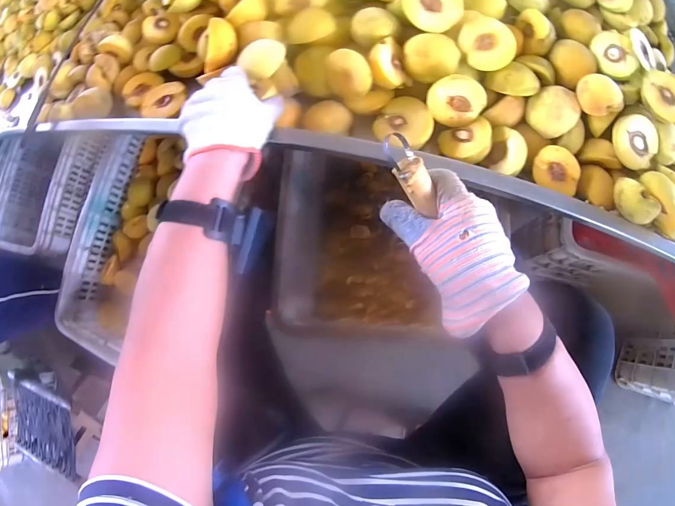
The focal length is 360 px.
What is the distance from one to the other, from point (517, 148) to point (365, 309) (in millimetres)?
477

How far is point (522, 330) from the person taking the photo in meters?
0.258

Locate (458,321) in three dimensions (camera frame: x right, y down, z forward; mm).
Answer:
(96, 53, 273)

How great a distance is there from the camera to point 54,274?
1.931ft

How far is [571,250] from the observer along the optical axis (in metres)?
0.539

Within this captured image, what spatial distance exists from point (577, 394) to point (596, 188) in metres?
0.257

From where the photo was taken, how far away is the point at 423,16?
34.9 cm

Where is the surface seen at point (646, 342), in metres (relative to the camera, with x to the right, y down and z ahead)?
(0.762, 0.194, 0.622)

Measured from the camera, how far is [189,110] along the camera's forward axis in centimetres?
34.4

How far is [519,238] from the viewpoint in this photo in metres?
0.788

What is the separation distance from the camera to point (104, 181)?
26.33 inches

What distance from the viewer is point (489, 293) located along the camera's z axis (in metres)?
0.258

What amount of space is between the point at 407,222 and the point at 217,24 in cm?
35.3

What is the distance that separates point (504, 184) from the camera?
0.364 meters

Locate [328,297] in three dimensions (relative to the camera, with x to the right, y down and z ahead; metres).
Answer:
(-0.020, 0.095, 0.766)
